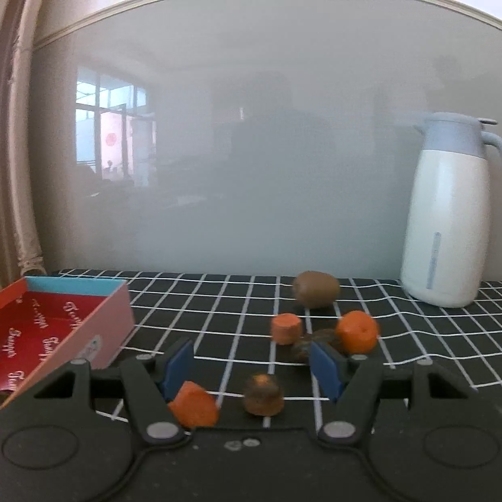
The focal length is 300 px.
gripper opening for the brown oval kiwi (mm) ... 59
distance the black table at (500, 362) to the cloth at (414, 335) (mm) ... 112
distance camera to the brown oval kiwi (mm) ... 352
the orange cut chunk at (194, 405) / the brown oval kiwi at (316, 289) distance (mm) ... 212
